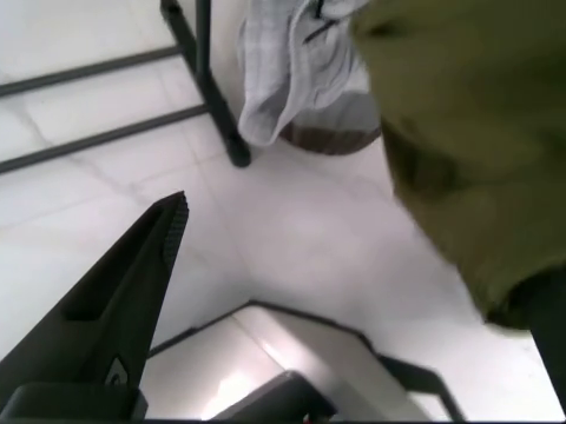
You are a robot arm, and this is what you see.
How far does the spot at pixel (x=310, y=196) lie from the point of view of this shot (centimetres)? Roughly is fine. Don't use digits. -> seventy-eight centimetres
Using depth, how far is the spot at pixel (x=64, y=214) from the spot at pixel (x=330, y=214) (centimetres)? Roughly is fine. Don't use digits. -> forty-nine centimetres
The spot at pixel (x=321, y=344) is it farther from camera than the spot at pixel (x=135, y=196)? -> no
